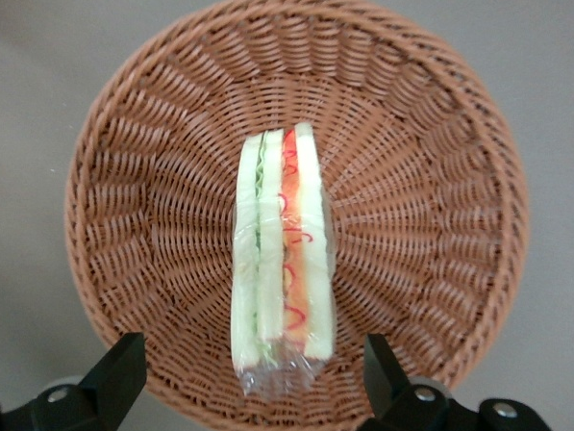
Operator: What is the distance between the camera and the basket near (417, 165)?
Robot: 261 millimeters
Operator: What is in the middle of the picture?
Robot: A wrapped sandwich
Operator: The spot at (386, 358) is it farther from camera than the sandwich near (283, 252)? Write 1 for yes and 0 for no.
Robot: 0
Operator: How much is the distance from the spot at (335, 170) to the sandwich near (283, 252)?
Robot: 100 millimeters
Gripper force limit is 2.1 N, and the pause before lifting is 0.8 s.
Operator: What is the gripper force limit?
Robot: The gripper force limit is 2.1 N.
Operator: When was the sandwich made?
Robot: The photo doesn't show when the sandwich was made.
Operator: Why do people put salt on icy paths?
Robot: Salt lowers the freezing point of water, which helps the ice melt.
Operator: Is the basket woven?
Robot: Yes, it is.
